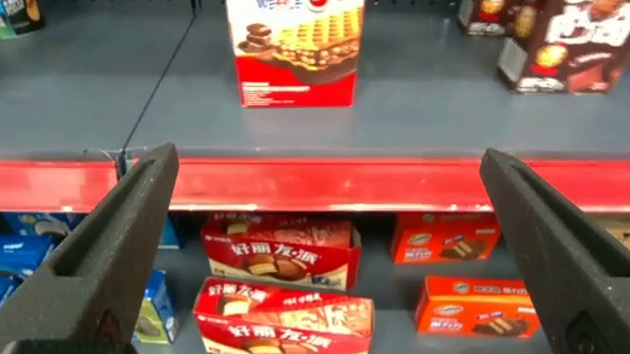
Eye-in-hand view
I'd like the distance from the camera to pixel (271, 24). Report lengths in cm. Roughly is fine. Tell me briefly.
Answer:
Looks like 29cm.
How far does pixel (137, 192) sit from pixel (342, 180), in cm? Roughly is fine. Tell me briefly.
Answer:
Straight line: 21cm.
Roughly how far is pixel (278, 187) from pixel (613, 10) in the actual scene, in cm? Roughly is fine. Tell me briefly.
Answer:
Estimated: 30cm.
Which one is more distant from the lens: pixel (318, 270) or pixel (137, 192)? Tell me briefly.
Answer:
Probably pixel (318, 270).
distance camera pixel (613, 10)
Report lengths in cm. Roughly is fine. Tell me briefly.
Answer:
That's 32cm.
